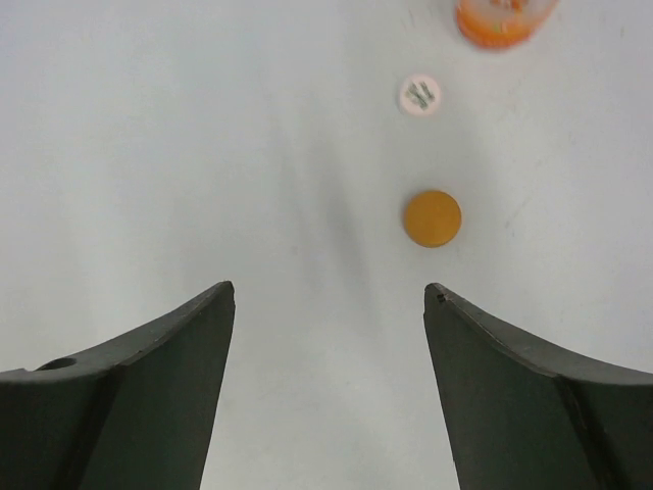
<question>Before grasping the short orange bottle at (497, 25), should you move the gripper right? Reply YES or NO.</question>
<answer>YES</answer>
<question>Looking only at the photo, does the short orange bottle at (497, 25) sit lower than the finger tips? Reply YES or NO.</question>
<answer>NO</answer>
